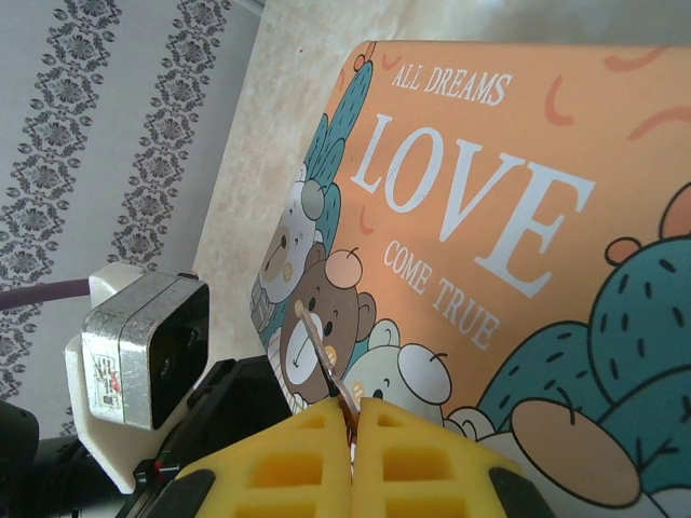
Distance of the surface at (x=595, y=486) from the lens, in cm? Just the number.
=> 6.6
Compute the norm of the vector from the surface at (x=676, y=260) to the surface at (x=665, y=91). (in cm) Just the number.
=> 2.9
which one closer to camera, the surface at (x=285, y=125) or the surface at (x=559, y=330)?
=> surface at (x=559, y=330)
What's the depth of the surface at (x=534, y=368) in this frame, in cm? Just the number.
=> 7.8
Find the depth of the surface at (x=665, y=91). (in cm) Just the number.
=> 6.9
